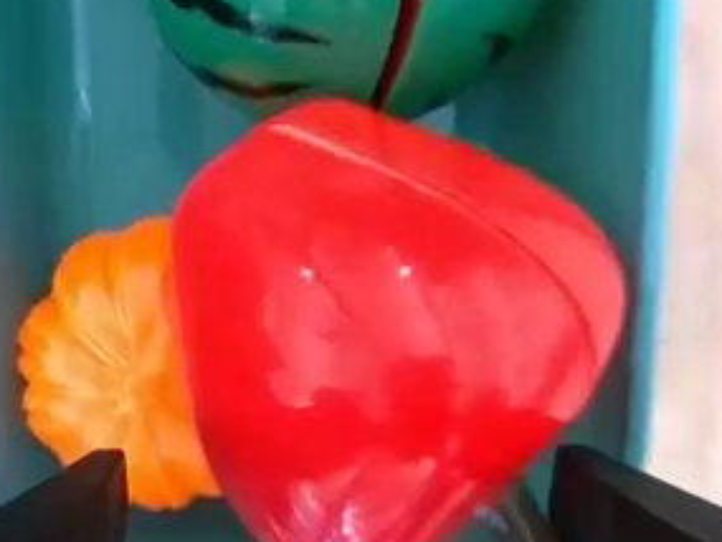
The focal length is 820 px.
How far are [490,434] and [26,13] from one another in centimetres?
11.0

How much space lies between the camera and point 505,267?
9.0cm

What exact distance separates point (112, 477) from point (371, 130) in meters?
0.051

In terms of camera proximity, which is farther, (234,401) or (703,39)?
(703,39)

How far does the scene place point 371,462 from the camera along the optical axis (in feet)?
0.302

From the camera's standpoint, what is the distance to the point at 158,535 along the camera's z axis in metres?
0.145

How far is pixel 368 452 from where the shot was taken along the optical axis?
0.092 m

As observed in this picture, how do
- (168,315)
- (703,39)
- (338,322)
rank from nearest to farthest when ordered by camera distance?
(338,322) < (168,315) < (703,39)

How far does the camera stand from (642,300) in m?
0.104

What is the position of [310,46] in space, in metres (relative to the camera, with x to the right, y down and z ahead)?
(-0.007, -0.029, 0.108)

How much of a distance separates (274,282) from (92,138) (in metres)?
0.085

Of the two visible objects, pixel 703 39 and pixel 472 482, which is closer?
pixel 472 482

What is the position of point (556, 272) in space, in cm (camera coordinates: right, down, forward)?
(2.0, 0.0, 9.1)

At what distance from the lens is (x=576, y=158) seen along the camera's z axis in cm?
12.1

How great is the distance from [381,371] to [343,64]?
0.144 feet

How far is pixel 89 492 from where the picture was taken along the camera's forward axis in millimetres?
83

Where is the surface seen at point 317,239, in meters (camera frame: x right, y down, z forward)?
(-0.005, -0.003, 0.090)

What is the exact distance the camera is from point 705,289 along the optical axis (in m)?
0.168

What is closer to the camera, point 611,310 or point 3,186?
point 611,310

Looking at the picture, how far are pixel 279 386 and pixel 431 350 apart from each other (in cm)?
1.7

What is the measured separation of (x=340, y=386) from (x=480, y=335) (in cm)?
1.6

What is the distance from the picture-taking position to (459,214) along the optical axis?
0.299ft

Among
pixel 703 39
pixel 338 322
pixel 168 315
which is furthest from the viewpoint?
pixel 703 39
